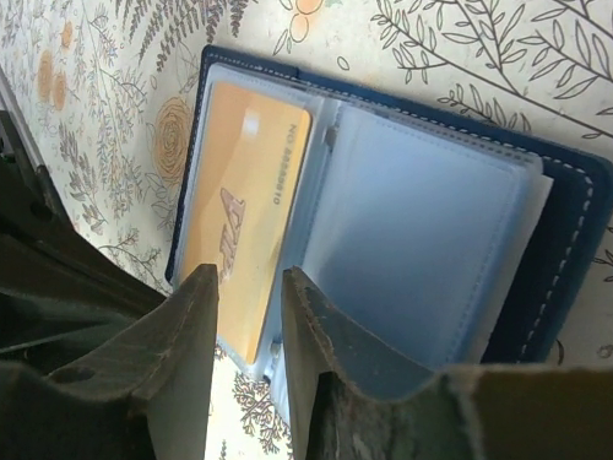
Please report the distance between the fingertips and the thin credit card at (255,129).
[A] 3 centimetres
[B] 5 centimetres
B
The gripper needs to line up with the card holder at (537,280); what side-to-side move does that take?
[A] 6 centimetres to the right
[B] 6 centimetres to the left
A
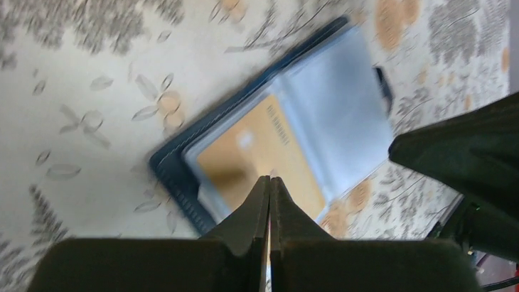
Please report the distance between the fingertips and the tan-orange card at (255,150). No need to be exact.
2 centimetres.
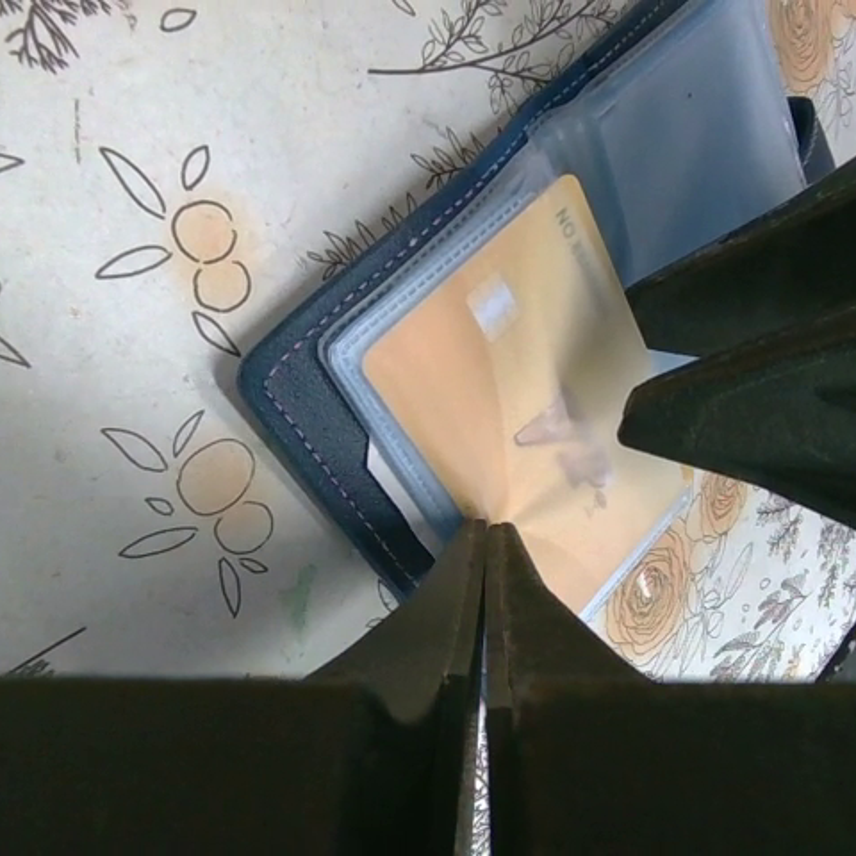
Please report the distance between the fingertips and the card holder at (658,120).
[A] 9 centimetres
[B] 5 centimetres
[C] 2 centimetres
A
